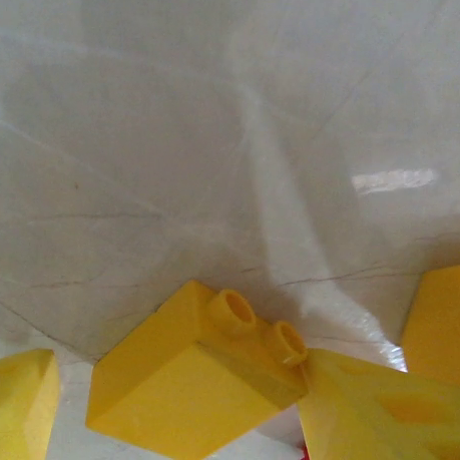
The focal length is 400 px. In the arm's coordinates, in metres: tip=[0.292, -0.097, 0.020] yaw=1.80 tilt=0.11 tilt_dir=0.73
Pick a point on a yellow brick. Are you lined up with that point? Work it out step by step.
Yellow brick: pixel (194, 380)
Where the gripper would land: (177, 369)
Offset right in the image ~ 0.003 m
Offset up in the image ~ 0.010 m (measured parallel to the ground, though from here the point appears below the landing spot)
Image right, in the arm's axes = (cos(yaw), sin(yaw)) = (cos(1.80), sin(1.80)) = (-0.227, 0.974)
Image up, in the arm's axes = (-sin(yaw), cos(yaw)) = (-0.974, -0.227)
Move = offset right * image right + offset up * image up = 0.003 * (-0.227, 0.974) + 0.010 * (-0.974, -0.227) = (-0.010, 0.001) m
Target = tip + move = (0.292, -0.097) + (-0.010, 0.001) = (0.282, -0.096) m
Length of the move = sqrt((-0.010)**2 + 0.001**2) = 0.010 m
Lined up (within 0.02 m)? 0.010 < 0.02, so yes
